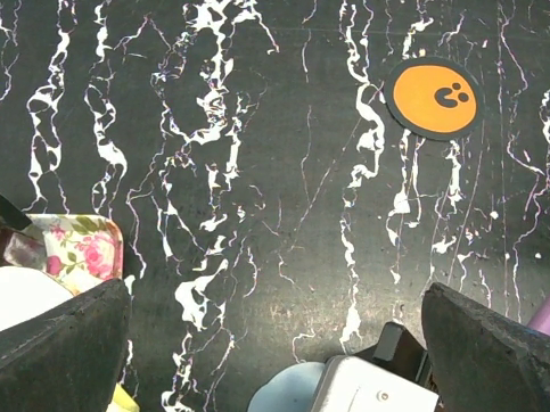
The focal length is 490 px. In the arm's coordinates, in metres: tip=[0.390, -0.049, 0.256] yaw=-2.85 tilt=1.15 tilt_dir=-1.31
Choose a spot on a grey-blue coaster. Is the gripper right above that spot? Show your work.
Grey-blue coaster: pixel (279, 404)
Going straight down, the gripper lands at: (257, 337)
Error right in the image ≈ 0.016 m
Error up in the image ≈ -0.050 m
Image right, in the arm's axes = (cos(yaw), sin(yaw)) = (cos(-2.85), sin(-2.85)) = (-0.958, -0.287)
Image up, in the arm's axes = (-sin(yaw), cos(yaw)) = (0.287, -0.958)
Move = error right × image right + error up × image up = 0.016 × (-0.958, -0.287) + (-0.050) × (0.287, -0.958) = (-0.030, 0.043) m
Target = tip + move = (0.390, -0.049) + (-0.030, 0.043) = (0.360, -0.006) m
Distance to move = √((-0.030)² + 0.043²) = 0.052 m
Lined up (within 0.02 m)? 0.052 ≥ 0.02, so no
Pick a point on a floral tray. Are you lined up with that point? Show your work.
Floral tray: pixel (81, 236)
Going straight down, the gripper lands at: (257, 337)
Error right in the image ≈ -0.141 m
Error up in the image ≈ 0.077 m
Image right, in the arm's axes = (cos(yaw), sin(yaw)) = (cos(-2.85), sin(-2.85)) = (-0.958, -0.287)
Image up, in the arm's axes = (-sin(yaw), cos(yaw)) = (0.287, -0.958)
Move = error right × image right + error up × image up = -0.141 × (-0.958, -0.287) + 0.077 × (0.287, -0.958) = (0.157, -0.033) m
Target = tip + move = (0.390, -0.049) + (0.157, -0.033) = (0.547, -0.082) m
Distance to move = √(0.157² + (-0.033)²) = 0.160 m
Lined up (within 0.02 m)? 0.160 ≥ 0.02, so no
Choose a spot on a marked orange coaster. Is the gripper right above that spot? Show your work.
Marked orange coaster: pixel (434, 99)
Going straight down, the gripper lands at: (257, 337)
Error right in the image ≈ 0.153 m
Error up in the image ≈ 0.207 m
Image right, in the arm's axes = (cos(yaw), sin(yaw)) = (cos(-2.85), sin(-2.85)) = (-0.958, -0.287)
Image up, in the arm's axes = (-sin(yaw), cos(yaw)) = (0.287, -0.958)
Move = error right × image right + error up × image up = 0.153 × (-0.958, -0.287) + 0.207 × (0.287, -0.958) = (-0.087, -0.242) m
Target = tip + move = (0.390, -0.049) + (-0.087, -0.242) = (0.303, -0.291) m
Distance to move = √((-0.087)² + (-0.242)²) = 0.257 m
Lined up (within 0.02 m)? 0.257 ≥ 0.02, so no
